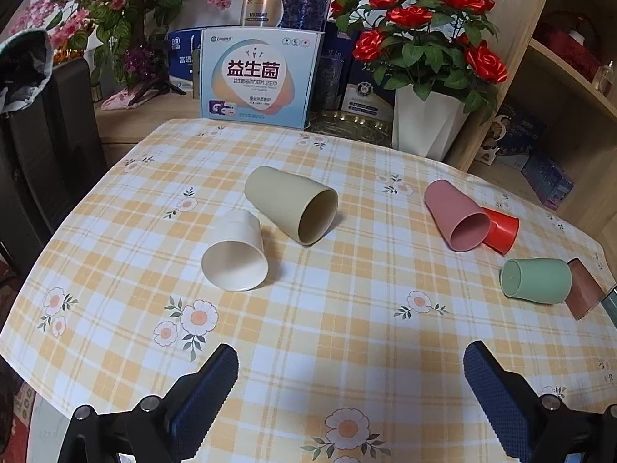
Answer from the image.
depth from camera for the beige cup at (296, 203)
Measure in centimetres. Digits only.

28.4

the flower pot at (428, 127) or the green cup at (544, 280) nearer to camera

green cup

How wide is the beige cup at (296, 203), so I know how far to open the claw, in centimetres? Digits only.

6.2

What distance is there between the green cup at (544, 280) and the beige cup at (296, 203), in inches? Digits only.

13.4

